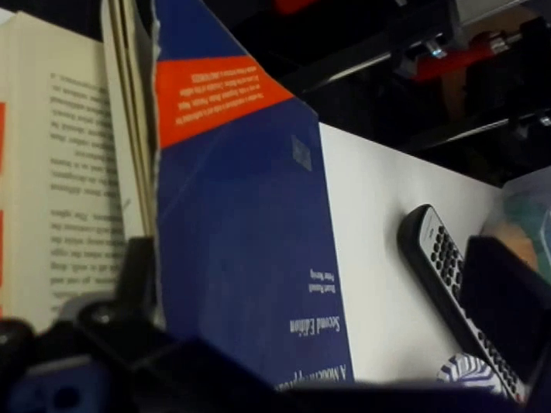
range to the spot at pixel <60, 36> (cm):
19.8
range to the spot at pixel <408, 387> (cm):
10.2
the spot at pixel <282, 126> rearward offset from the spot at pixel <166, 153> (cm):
8.8
